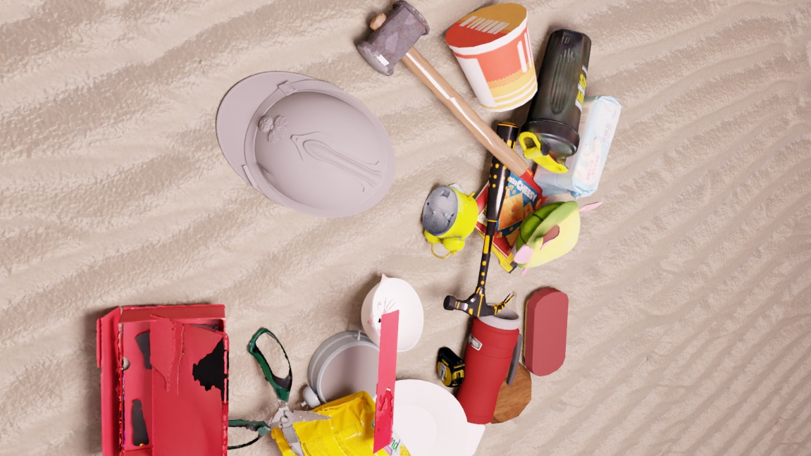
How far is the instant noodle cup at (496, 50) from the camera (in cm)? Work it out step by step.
Edge pixels: (495, 4), (494, 111)
Actual size across the line of sight ≈ 16.3 cm
Apparent size = √((495 - 494)² + (111 - 4)²) = 107 px
Focal length ≈ 650 px
Distance from the camera = focal length × actual size / apparent size = 650 × 16.3 / 107 = 99.0 cm
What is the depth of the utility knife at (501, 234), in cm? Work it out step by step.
Edge pixels: (487, 180), (500, 265)
Actual size across the line of sight ≈ 14.7 cm
Apparent size = √((500 - 487)² + (265 - 180)²) = 86 px
Distance from the camera = focal length × actual size / apparent size = 650 × 14.7 / 86 = 111.1 cm
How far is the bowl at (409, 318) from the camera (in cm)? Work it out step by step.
Edge pixels: (399, 278), (399, 352)
Actual size across the line of sight ≈ 11.6 cm
Apparent size = 352 - 278 = 74 px
Distance from the camera = focal length × actual size / apparent size = 650 × 11.6 / 74 = 101.9 cm
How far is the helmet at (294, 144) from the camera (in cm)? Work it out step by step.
Edge pixels: (218, 143), (391, 143)
Actual size across the line of sight ≈ 23.2 cm
Apparent size = 391 - 218 = 173 px
Distance from the camera = focal length × actual size / apparent size = 650 × 23.2 / 173 = 87.2 cm
